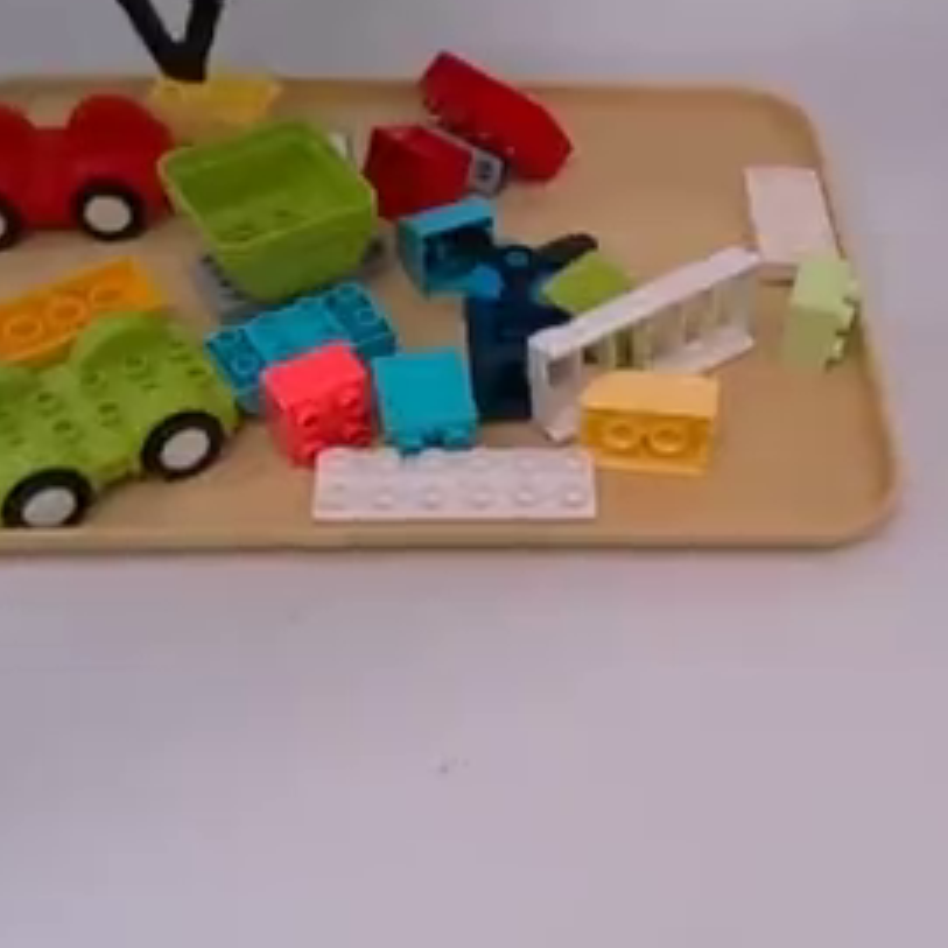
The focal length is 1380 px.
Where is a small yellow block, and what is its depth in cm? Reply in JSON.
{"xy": [204, 110], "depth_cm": 58.0}
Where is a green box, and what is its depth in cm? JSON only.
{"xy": [285, 211], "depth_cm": 53.3}
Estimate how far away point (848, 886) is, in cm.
40.5
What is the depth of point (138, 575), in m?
0.456
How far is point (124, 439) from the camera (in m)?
0.458
